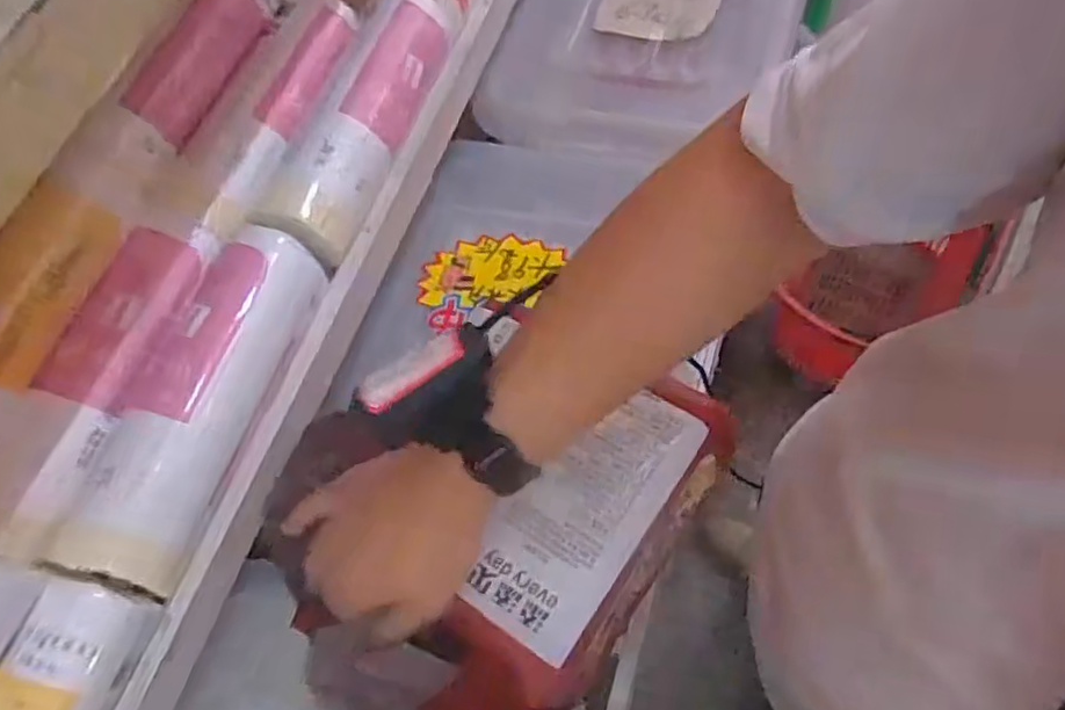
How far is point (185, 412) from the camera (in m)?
0.438
